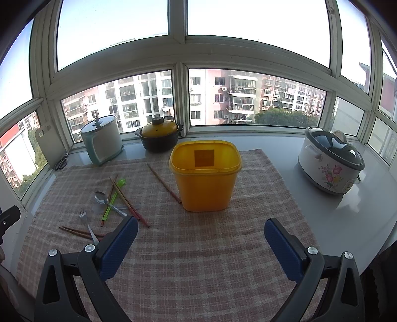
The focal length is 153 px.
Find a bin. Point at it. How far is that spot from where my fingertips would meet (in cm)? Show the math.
Where the fingertips would meet: pixel (201, 214), depth ≈ 12.9 cm
Bin: pixel (205, 173), depth ≈ 27.2 cm
Ahead = object depth - fingertip depth = 27.2 - 12.9 = 14.3 cm
Right of the fingertips ≈ 0.9 cm
Down from the fingertips ≈ -3.5 cm
Distance = √(ahead² + right² + down²) = √(14.3² + 0.9² + (-3.5)²) = 14.7 cm
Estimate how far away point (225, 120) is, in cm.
71.5
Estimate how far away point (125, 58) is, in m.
0.41
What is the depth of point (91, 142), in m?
0.44
